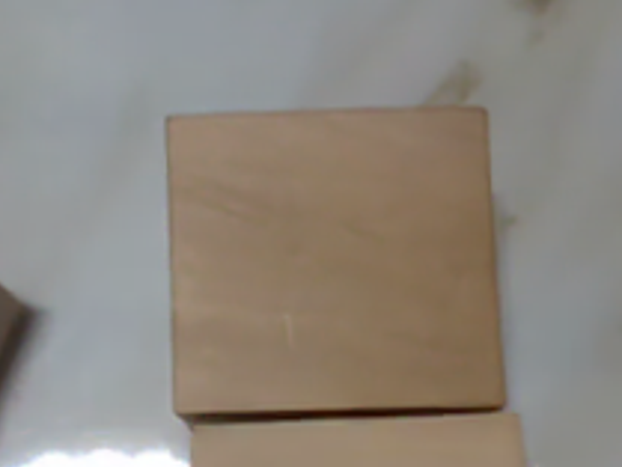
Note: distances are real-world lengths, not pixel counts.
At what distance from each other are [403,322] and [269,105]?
7.4 centimetres

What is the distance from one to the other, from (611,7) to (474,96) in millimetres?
31

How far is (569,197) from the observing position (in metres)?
0.262

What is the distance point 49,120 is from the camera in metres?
0.263

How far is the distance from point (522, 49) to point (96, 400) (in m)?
0.106

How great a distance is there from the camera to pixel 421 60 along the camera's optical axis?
268mm

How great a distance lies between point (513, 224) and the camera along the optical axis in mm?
261

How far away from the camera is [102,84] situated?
26.5 cm

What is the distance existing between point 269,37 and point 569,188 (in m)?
0.064

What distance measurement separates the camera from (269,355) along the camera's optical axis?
0.671 feet

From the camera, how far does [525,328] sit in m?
0.257

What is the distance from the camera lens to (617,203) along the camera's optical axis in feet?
0.861

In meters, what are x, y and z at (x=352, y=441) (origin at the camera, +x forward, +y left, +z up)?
(0.201, -0.006, -0.031)

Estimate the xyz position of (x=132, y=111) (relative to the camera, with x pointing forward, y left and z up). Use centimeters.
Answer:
(26.4, 3.5, 2.4)

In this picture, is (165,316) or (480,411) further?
(165,316)

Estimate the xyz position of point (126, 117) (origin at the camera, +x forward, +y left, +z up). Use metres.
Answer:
(0.264, 0.036, 0.023)

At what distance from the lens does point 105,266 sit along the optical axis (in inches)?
10.13

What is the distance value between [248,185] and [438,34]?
75mm
